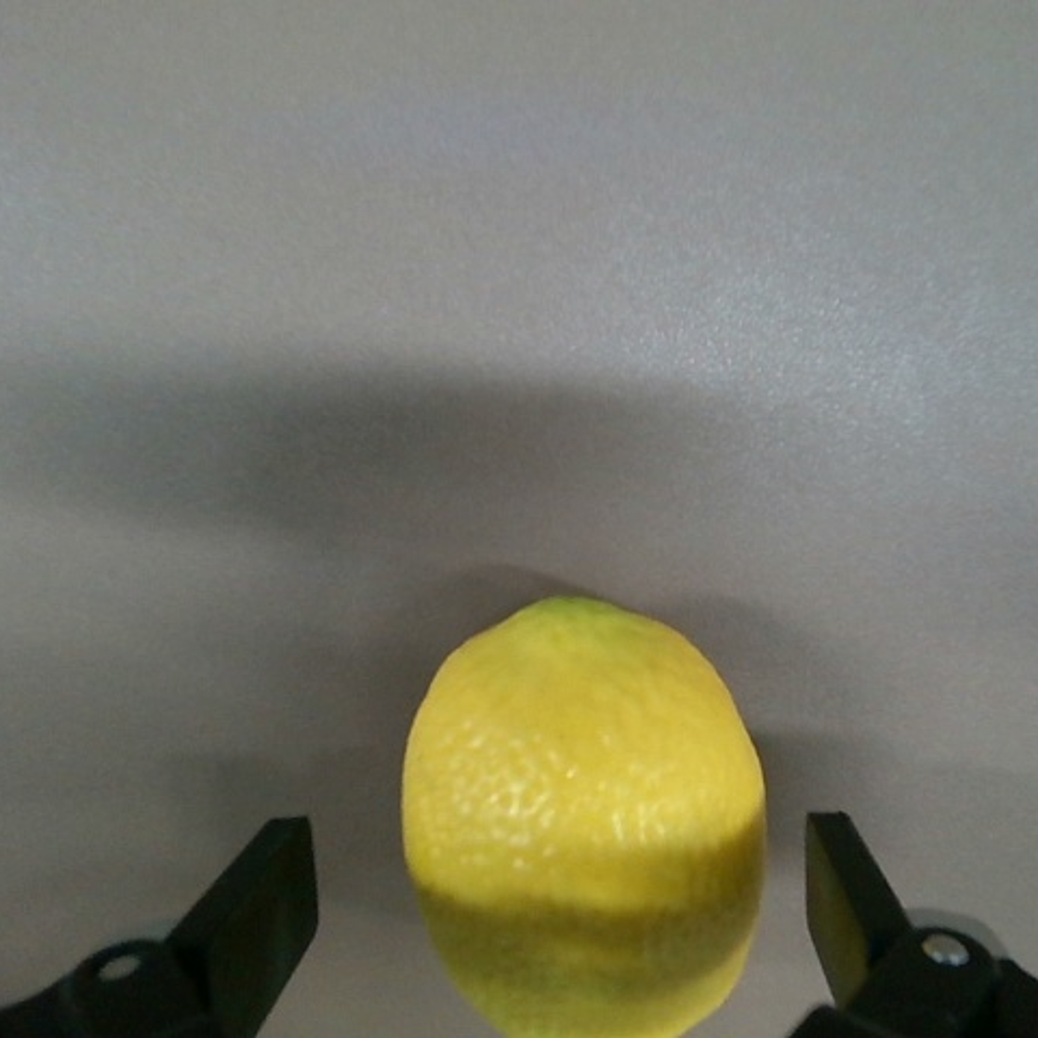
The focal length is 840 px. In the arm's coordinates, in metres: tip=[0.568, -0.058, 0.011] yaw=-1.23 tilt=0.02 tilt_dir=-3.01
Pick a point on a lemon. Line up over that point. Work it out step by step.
Lemon: at (580, 805)
Spot straight below the gripper: (562, 827)
Gap right in the picture ≈ 0.006 m
Gap up in the picture ≈ 0.025 m
Picture right, in the arm's axes = (cos(yaw), sin(yaw)) = (cos(-1.23), sin(-1.23)) = (0.334, -0.942)
Picture up, in the arm's axes = (-sin(yaw), cos(yaw)) = (0.942, 0.334)
Move = gap right × picture right + gap up × picture up = 0.006 × (0.334, -0.942) + 0.025 × (0.942, 0.334) = (0.026, 0.003) m
Goal = tip + move = (0.568, -0.058) + (0.026, 0.003) = (0.594, -0.055) m
Length of the move = √(0.026² + 0.003²) = 0.026 m
Lined up to begin with (within 0.02 m)? 0.026 ≥ 0.02, so no
